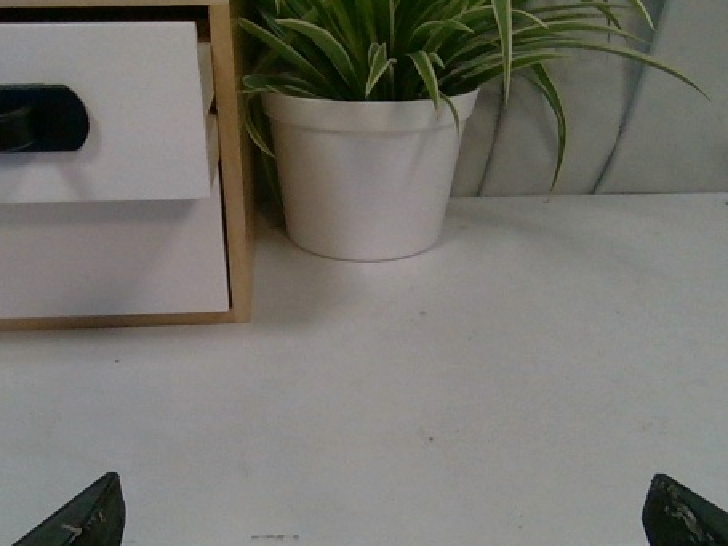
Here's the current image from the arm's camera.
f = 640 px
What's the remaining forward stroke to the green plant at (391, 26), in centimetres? Close to 43.0 centimetres.
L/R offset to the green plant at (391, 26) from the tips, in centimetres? Probably 4.2 centimetres to the right.
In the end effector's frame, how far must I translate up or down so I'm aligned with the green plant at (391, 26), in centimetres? Shift 4.0 centimetres up.
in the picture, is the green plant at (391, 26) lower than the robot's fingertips No.
